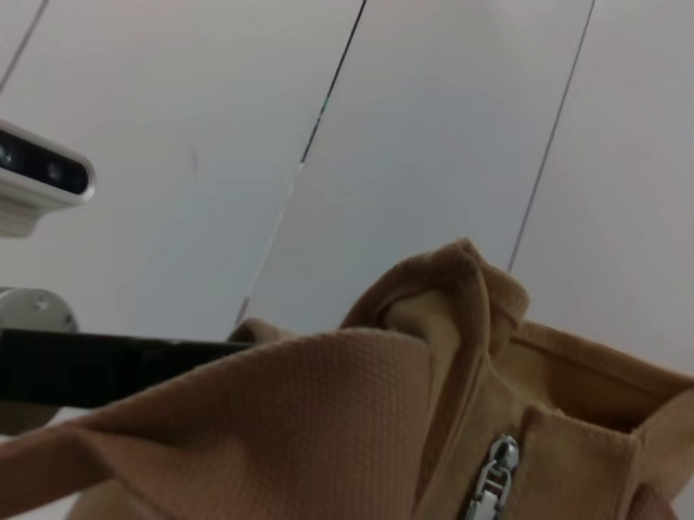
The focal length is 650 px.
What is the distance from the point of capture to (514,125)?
29.22 inches

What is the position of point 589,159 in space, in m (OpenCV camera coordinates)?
(0.237, -0.103, 0.668)

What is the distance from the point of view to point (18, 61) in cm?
71.5

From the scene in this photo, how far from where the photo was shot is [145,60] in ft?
2.643

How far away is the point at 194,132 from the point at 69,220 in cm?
19.3

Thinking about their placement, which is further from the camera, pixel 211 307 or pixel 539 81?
pixel 211 307

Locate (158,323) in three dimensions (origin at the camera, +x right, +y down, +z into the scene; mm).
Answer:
(-252, 80, 851)

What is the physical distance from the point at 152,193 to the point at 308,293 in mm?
232

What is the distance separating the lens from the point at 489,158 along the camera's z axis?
0.747m

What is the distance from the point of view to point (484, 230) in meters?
0.714

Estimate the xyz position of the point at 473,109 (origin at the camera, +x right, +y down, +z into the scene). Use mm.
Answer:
(143, -182, 790)

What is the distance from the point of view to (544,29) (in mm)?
767

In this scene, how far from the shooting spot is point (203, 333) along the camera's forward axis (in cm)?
89.2

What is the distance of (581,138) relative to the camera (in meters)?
0.683

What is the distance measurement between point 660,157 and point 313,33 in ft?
1.777

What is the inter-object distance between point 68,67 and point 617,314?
637mm

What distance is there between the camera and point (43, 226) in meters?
0.750

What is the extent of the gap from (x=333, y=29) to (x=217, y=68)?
0.211 m

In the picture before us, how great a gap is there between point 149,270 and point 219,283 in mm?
101

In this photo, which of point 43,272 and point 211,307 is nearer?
point 43,272
